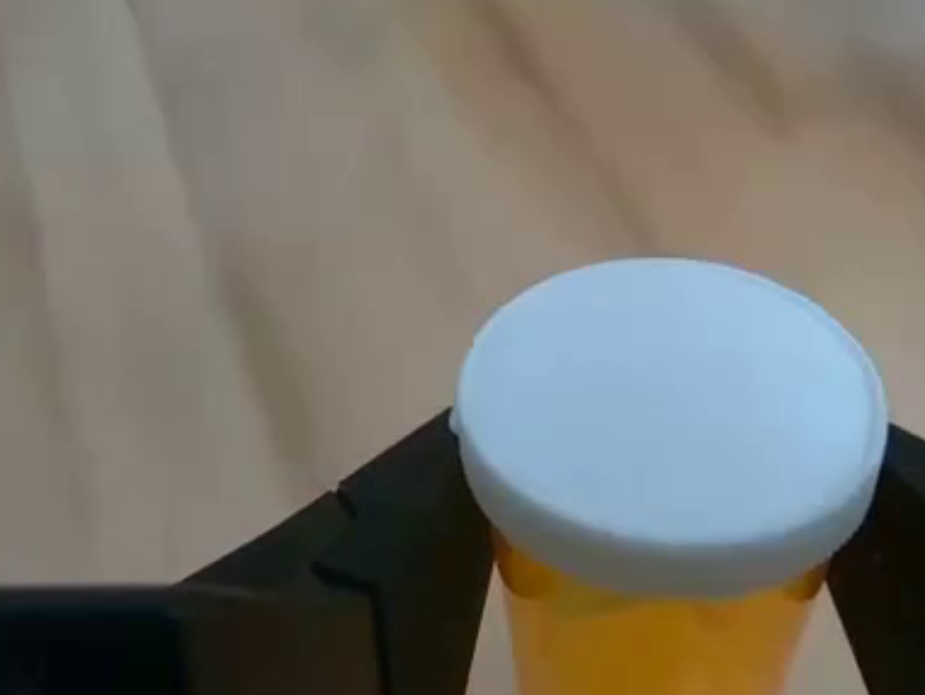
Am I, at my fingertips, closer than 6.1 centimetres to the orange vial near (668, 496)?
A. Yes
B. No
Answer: A
